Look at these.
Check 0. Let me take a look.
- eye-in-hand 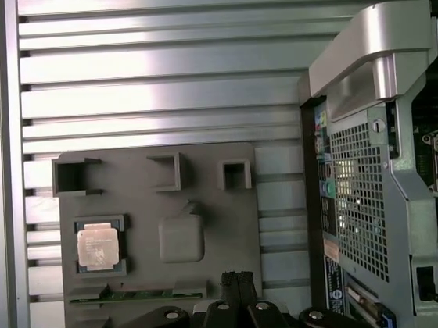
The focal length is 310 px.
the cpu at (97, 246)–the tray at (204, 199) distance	12.3 cm
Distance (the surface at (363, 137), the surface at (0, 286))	40.1 cm
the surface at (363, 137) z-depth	23.0 cm
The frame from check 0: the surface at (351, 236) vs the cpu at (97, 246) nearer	the surface at (351, 236)
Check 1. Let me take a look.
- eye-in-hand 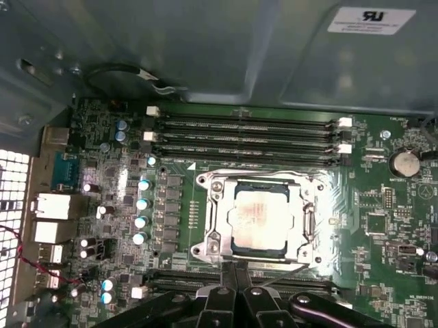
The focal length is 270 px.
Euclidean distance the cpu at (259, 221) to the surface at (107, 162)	13.2 cm
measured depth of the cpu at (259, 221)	20.7 cm
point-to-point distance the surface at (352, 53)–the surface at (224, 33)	6.9 cm
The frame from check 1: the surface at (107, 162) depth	22.3 cm
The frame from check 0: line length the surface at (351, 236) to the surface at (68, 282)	29.6 cm
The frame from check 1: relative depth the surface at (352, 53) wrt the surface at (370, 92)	-4.6 cm
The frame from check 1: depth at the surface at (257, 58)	15.5 cm
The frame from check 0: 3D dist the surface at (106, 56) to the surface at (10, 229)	22.5 cm
